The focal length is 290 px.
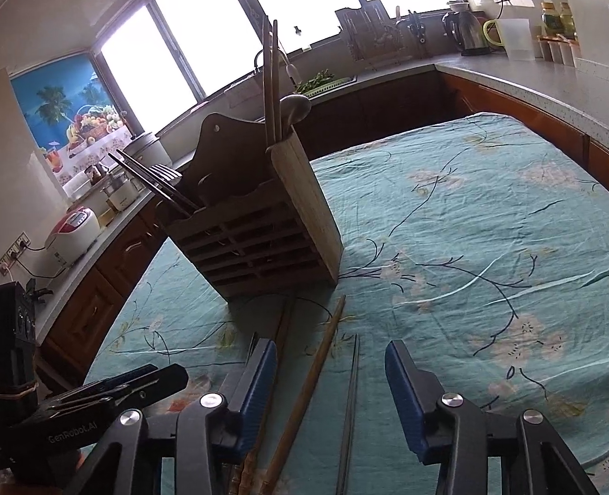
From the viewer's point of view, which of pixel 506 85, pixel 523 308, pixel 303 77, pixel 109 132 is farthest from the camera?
pixel 109 132

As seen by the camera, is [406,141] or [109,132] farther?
[109,132]

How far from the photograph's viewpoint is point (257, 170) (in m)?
0.260

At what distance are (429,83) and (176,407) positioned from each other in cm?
129.8

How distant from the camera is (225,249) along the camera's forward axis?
0.884 ft

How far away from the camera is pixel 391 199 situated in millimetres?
335

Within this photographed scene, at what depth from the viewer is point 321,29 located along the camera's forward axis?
142.1 cm

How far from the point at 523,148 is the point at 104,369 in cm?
71.3

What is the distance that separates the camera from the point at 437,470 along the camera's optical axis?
109mm

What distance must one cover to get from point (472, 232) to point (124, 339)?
0.502m

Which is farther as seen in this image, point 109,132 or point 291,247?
point 109,132

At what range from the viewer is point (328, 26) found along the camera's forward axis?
1.404 meters

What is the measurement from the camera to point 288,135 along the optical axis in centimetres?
23.9

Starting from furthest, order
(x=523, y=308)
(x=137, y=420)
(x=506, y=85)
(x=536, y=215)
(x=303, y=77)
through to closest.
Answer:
1. (x=303, y=77)
2. (x=506, y=85)
3. (x=536, y=215)
4. (x=523, y=308)
5. (x=137, y=420)

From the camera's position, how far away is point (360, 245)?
0.970 ft

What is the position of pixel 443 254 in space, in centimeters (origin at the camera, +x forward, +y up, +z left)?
(23.1, -0.4, -12.2)

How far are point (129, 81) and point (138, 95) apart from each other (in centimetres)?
18.0

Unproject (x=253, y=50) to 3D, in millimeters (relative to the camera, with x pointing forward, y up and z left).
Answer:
(1620, 1357, 374)

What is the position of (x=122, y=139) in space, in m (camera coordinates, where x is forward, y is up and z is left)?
(1.894, 0.910, 1.503)

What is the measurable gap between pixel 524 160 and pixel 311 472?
15.95 inches

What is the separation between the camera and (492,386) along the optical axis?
5.14 inches

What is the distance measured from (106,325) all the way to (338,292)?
3.598ft
